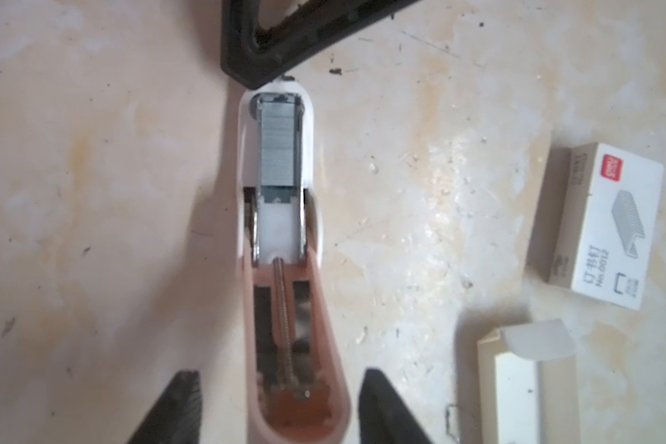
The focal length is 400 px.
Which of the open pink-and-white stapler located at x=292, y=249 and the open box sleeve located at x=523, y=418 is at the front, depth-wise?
the open pink-and-white stapler
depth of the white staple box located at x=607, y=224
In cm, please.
I'd estimate 15 cm.
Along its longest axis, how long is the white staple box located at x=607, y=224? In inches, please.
I'd say 2 in.
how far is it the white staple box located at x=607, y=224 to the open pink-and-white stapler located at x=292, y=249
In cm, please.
Approximately 12 cm.
